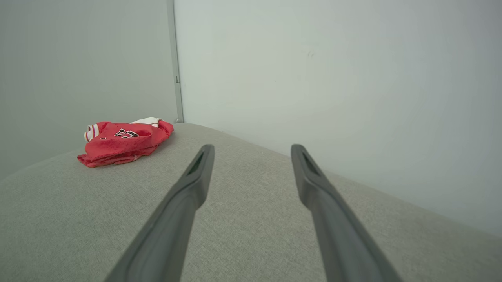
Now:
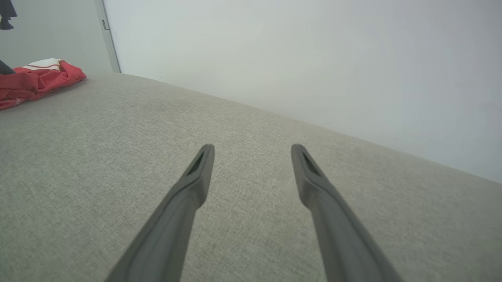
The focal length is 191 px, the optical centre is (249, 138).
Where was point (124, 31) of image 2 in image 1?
[192, 85]
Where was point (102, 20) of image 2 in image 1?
[176, 76]
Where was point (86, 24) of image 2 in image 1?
[163, 79]
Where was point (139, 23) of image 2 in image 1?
[207, 81]
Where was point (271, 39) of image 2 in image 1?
[326, 106]
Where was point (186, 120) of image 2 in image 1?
[270, 183]
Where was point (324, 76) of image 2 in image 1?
[375, 140]
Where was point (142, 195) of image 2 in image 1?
[266, 253]
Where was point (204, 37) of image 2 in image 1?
[265, 98]
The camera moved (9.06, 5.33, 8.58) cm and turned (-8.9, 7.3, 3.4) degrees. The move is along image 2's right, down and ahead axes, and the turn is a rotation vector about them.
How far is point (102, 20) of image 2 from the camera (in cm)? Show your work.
Match in image 1: (176, 76)
Lens distortion: too large to triangulate
Estimated depth ≈ 72.9 cm
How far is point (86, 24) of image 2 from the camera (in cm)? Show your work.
Match in image 1: (163, 79)
Lens distortion: too large to triangulate
Estimated depth ≈ 68.7 cm
